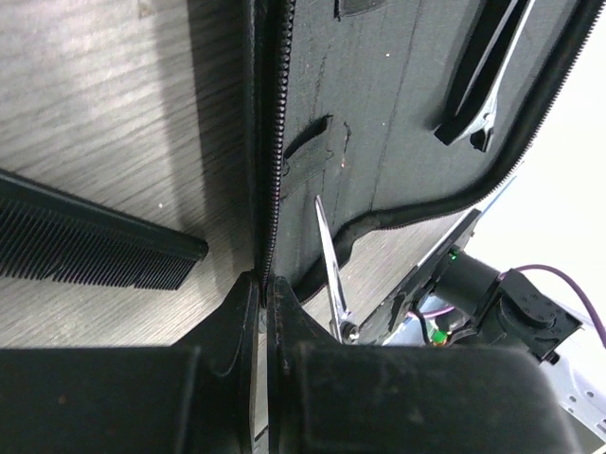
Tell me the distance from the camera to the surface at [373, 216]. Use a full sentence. The camera sees the surface at [373, 216] at a depth of 0.247 m.
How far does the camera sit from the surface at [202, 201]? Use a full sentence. The surface at [202, 201] sits 0.130 m from the camera.
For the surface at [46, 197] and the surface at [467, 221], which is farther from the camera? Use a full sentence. From the camera's viewpoint, the farther of the surface at [46, 197] and the surface at [467, 221] is the surface at [467, 221].
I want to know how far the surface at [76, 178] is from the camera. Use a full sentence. The surface at [76, 178] sits 0.091 m from the camera.
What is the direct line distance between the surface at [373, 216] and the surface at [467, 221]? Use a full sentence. The distance from the surface at [373, 216] to the surface at [467, 221] is 0.319 m.
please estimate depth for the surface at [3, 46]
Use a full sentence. The camera sees the surface at [3, 46] at a depth of 0.068 m.
